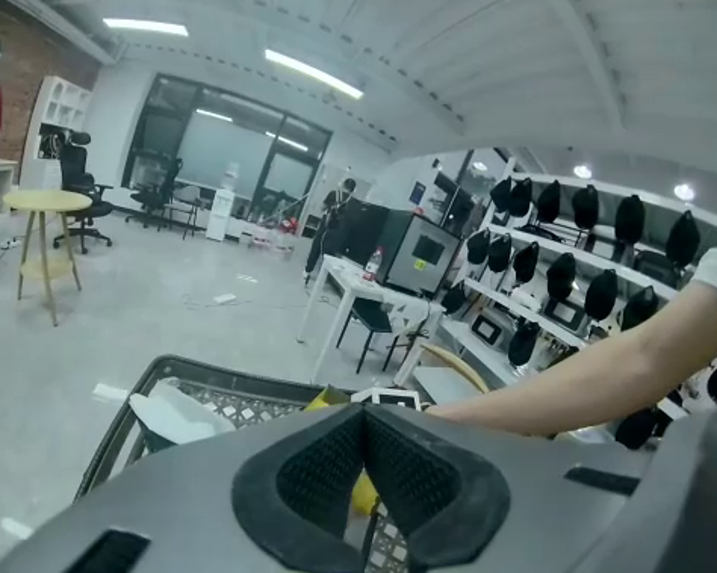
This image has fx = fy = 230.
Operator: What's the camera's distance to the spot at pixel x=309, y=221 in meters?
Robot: Approx. 3.86 meters
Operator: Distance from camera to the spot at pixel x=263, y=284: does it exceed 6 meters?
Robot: Nope
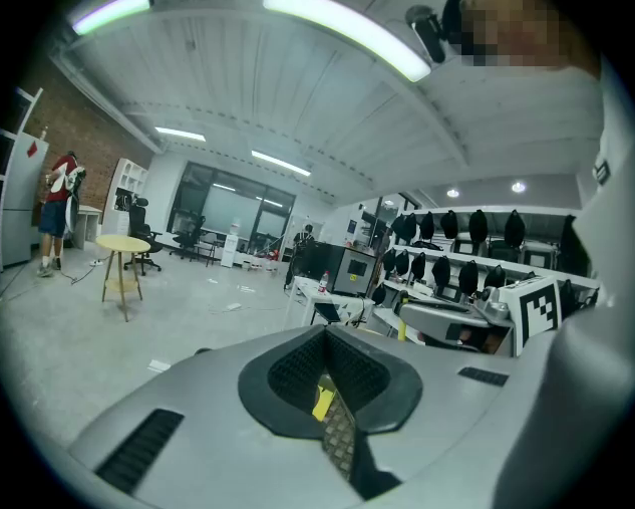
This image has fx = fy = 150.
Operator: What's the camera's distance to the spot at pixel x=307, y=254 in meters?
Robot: Approx. 2.03 meters
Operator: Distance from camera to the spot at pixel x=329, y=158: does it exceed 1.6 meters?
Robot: Yep
